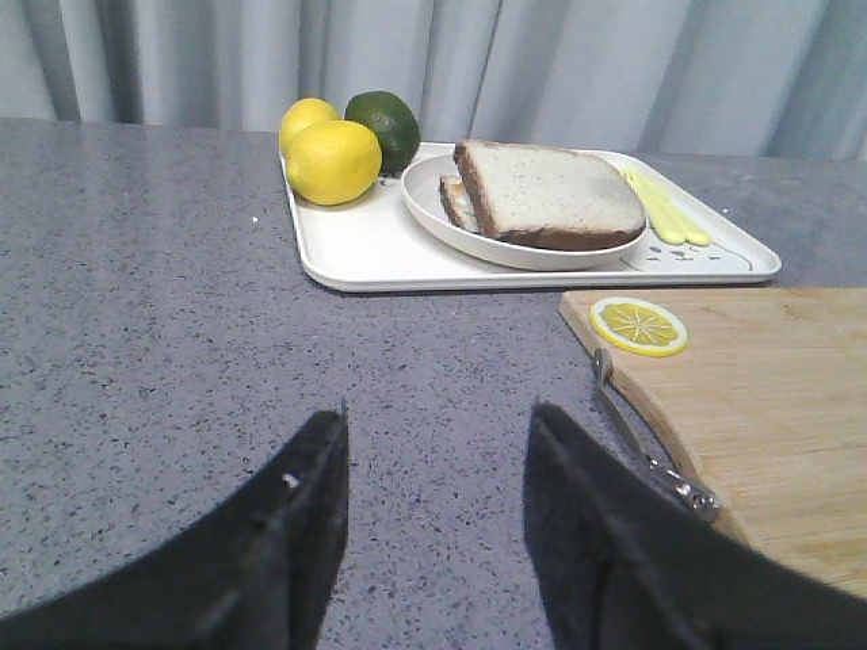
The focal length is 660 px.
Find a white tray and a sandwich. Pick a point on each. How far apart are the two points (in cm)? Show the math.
White tray: pixel (366, 244), depth ≈ 48.2 cm
Sandwich: pixel (524, 195), depth ≈ 48.5 cm
Difference in the image plane ≈ 12.1 cm
Depth difference = 48.5 - 48.2 = 0.3 cm
Straight-line distance = sqrt(difference in the image plane^2 + depth difference^2) = sqrt(12.1^2 + 0.3^2) = 12.1 cm
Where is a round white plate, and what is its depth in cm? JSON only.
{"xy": [420, 182], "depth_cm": 57.4}
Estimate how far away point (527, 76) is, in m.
0.74
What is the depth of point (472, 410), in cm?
34.3
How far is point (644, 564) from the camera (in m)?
0.07
